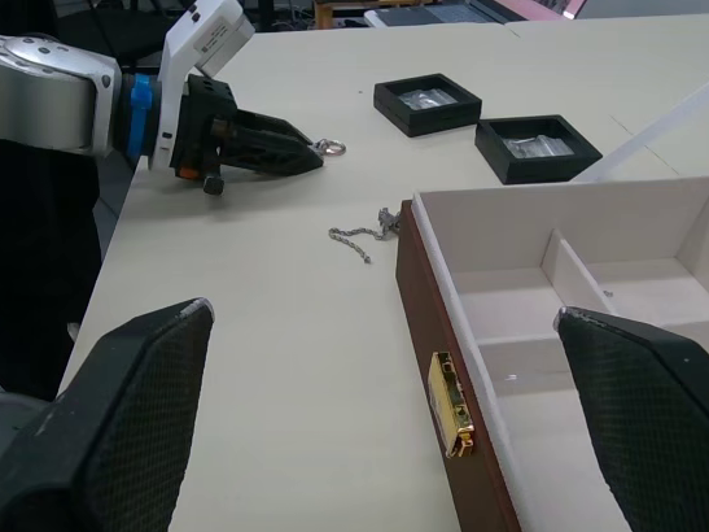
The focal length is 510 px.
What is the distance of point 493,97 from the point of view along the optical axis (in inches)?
18.87

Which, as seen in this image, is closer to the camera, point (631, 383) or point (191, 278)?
point (631, 383)

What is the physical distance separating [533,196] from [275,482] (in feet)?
0.59

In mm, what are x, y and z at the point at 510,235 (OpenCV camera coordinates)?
(81, -16, 267)

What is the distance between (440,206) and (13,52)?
252 mm

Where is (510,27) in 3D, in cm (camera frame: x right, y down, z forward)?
(19.5, -29.9, 64.3)

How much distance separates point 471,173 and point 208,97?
0.628 feet

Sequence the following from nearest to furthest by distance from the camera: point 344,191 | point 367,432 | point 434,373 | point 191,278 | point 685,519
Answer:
point 685,519 → point 434,373 → point 367,432 → point 191,278 → point 344,191

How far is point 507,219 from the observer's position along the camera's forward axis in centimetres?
26.2

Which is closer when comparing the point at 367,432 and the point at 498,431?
the point at 498,431

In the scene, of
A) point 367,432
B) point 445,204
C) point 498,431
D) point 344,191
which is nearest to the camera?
point 498,431

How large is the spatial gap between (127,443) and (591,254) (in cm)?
26.9

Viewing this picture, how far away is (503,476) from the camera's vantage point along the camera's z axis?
0.15 meters

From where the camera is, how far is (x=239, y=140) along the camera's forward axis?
33.5 cm

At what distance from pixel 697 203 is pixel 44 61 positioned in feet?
1.21

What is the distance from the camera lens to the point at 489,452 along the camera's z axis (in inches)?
6.06

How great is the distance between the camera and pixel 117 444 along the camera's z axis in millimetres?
60

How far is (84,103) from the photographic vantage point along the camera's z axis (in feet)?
0.98

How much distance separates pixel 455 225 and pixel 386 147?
16.6 cm

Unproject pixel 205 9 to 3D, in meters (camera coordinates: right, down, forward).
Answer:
(-0.089, -0.152, 0.301)

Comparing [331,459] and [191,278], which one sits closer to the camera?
[331,459]

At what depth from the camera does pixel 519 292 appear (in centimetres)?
26.9

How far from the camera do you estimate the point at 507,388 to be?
22.1cm
